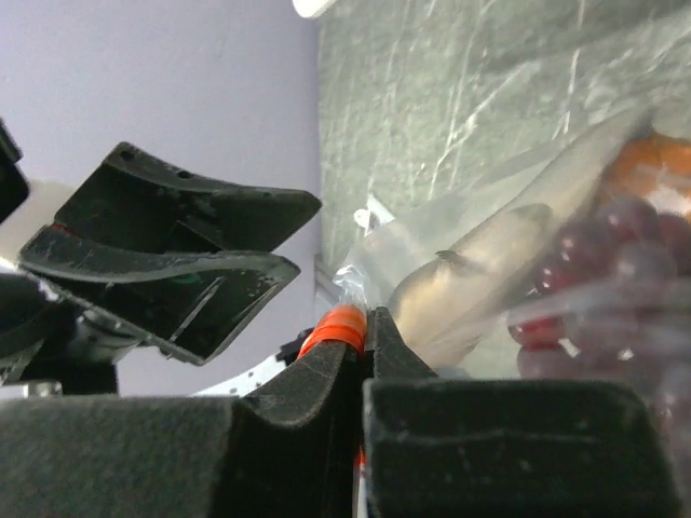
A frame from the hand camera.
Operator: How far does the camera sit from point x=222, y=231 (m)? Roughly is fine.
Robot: 0.28 m
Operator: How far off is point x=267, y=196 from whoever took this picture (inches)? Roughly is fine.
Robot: 10 in
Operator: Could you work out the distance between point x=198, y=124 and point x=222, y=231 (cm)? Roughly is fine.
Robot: 50 cm
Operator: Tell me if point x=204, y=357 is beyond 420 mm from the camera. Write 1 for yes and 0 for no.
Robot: 0
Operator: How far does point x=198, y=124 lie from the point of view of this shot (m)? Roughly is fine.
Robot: 0.73 m
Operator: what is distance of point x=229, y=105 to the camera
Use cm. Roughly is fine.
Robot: 74 cm
